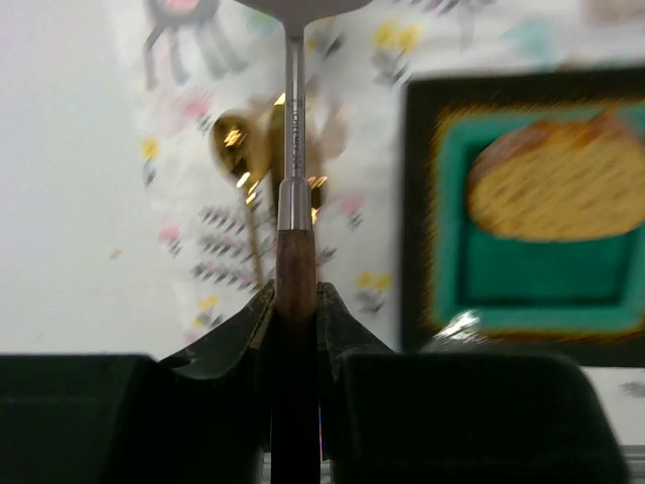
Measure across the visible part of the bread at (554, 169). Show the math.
Real span ≈ 7.8 cm
Edge pixels: (548, 120), (564, 241)
Span in the image = sqrt((564 - 548)^2 + (241 - 120)^2) = 122 px
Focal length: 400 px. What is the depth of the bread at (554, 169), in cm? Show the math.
Distance from the camera = focal length * real span / span in the image = 400 * 7.8 / 122 = 25.6 cm
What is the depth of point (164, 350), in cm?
34.7
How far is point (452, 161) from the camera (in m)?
0.264
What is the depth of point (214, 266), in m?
0.316
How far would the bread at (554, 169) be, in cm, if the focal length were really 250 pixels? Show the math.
Distance from the camera = focal length * real span / span in the image = 250 * 7.8 / 122 = 16.0 cm
